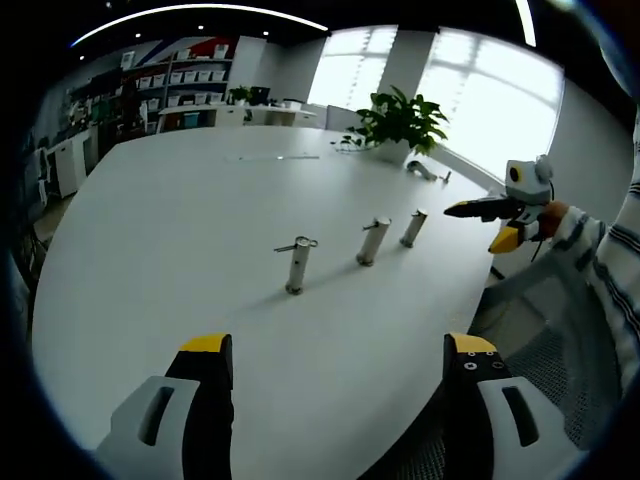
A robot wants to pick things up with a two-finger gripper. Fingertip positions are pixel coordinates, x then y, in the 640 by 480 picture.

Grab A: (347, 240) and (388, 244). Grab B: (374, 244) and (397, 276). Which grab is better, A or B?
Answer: A

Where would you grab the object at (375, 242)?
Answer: [[357, 235], [386, 241]]

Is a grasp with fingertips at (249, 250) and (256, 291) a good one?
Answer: No

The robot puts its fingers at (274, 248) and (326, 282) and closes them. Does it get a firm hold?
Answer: Yes

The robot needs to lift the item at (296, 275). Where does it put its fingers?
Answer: [[257, 269], [321, 267]]

